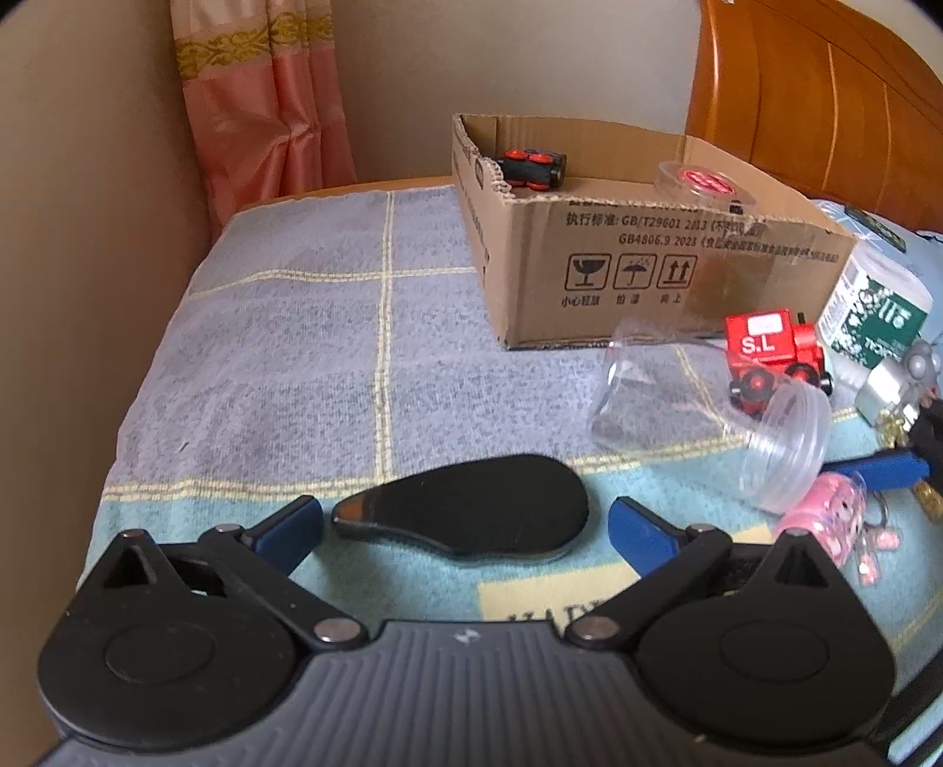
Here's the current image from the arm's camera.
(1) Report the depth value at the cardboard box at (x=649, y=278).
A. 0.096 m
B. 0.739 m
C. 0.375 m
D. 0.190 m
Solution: D
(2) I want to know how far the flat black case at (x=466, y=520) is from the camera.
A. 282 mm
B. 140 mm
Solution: B
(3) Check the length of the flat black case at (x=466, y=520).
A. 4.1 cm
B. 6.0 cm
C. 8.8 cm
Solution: C
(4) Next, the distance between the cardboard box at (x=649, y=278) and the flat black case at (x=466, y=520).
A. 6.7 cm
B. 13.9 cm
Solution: B
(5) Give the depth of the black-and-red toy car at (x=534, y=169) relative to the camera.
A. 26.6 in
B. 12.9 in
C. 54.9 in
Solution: B
